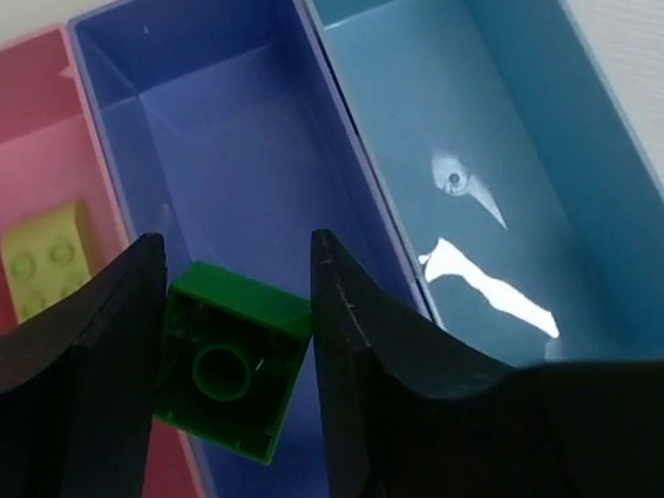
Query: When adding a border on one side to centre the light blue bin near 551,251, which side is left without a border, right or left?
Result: Left.
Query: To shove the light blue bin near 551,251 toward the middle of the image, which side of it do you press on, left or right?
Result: Right.
